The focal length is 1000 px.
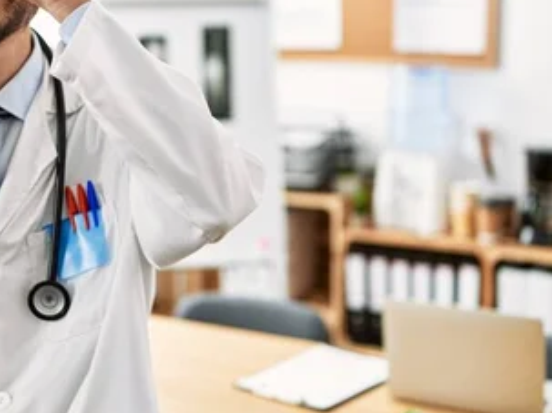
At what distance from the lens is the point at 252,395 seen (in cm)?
235

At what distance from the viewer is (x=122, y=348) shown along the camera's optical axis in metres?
1.31

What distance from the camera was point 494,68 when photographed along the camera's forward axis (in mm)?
3948

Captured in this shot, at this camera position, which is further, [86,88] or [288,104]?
[288,104]

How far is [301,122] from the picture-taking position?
437 centimetres

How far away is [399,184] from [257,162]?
2.73m

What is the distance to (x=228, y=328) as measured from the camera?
295 cm

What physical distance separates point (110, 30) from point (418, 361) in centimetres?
132

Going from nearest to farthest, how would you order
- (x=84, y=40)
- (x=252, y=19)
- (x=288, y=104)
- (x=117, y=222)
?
(x=84, y=40) → (x=117, y=222) → (x=252, y=19) → (x=288, y=104)

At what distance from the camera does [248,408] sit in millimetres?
2270

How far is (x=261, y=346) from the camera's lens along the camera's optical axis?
269 cm

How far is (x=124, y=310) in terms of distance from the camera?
1.31 meters

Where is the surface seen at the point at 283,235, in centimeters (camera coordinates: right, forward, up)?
(3, 375, -11)

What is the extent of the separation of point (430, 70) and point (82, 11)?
306cm

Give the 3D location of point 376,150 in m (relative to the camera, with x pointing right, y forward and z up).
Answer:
(0.41, 4.20, 0.24)

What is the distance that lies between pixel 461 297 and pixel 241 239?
0.86 meters

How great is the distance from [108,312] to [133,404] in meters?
0.13

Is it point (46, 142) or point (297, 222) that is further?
point (297, 222)

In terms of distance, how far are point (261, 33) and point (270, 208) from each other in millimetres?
645

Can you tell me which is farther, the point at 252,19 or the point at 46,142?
the point at 252,19

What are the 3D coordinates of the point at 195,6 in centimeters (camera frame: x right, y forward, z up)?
(-29, 365, 74)

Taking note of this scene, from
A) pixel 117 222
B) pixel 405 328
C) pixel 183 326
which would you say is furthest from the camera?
pixel 183 326

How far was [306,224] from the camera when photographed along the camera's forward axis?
4298 mm
